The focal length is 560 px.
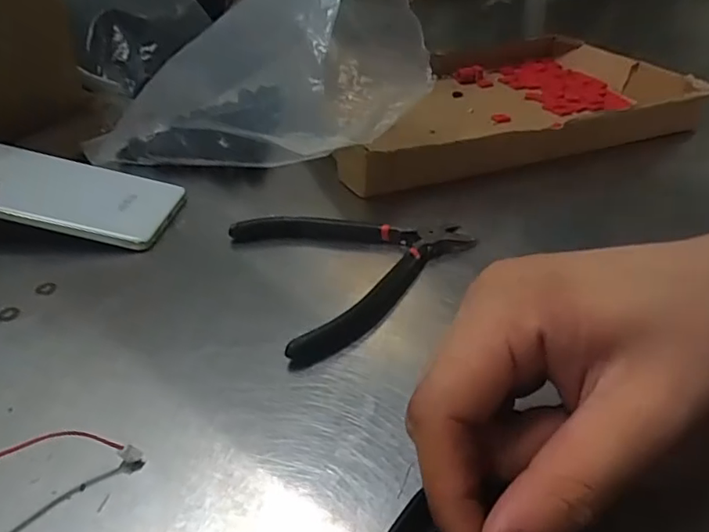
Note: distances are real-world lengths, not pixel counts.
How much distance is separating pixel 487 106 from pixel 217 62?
254 mm

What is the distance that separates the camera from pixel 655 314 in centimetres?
15.7

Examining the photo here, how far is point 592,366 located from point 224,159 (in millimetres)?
333

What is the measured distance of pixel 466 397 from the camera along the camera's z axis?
15.8cm

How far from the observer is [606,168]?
0.442m

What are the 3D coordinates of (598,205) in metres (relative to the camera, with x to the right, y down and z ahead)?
(0.179, -0.045, 0.415)

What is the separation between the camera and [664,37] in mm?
1003

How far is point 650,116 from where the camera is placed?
1.473 feet

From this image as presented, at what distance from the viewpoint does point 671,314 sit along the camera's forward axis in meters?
0.156

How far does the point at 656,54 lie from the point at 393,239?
0.929 metres

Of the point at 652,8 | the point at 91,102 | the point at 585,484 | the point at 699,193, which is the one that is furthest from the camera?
the point at 652,8

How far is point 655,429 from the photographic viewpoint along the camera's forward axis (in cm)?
14.8

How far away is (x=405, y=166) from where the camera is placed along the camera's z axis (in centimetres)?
40.0

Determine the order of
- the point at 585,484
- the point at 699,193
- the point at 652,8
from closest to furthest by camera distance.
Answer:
the point at 585,484 < the point at 699,193 < the point at 652,8

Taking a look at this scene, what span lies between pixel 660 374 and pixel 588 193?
29.6 cm

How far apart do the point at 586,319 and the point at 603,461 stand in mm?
38

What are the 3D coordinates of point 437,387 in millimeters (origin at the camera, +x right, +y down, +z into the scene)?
(24, 35, 161)

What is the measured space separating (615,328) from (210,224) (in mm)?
354

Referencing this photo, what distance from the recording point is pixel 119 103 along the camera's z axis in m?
0.514

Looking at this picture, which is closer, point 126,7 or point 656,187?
point 656,187

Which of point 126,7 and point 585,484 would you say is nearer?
point 585,484

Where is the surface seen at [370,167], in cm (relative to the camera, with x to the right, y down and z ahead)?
(1.1, -6.8, 39.2)

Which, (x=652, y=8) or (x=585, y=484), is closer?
(x=585, y=484)
